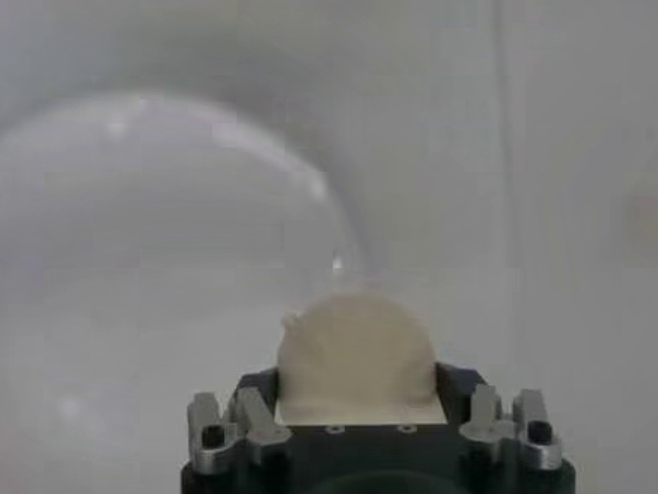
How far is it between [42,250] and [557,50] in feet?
1.502

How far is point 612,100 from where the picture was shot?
1.397ft

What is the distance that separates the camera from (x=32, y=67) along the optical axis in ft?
1.109

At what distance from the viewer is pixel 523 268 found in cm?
49.9

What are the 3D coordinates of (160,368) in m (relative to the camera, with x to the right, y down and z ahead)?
(-0.123, 0.088, 0.359)

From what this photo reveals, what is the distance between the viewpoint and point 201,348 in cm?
37.1

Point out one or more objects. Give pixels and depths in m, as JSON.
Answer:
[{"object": "plate", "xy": [77, 282], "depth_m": 0.341}]

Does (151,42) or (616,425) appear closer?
(151,42)

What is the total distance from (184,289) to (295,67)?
0.656ft

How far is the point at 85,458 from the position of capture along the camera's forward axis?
13.33 inches

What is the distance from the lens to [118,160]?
350mm

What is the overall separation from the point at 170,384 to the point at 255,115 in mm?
214

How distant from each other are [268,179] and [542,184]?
26.7 centimetres

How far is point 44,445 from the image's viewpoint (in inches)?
13.01

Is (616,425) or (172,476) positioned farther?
(616,425)

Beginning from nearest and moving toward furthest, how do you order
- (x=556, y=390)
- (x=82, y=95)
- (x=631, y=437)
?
1. (x=82, y=95)
2. (x=631, y=437)
3. (x=556, y=390)

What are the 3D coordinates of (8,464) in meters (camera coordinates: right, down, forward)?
(-0.212, 0.144, 0.323)

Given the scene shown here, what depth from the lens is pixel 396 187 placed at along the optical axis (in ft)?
1.461
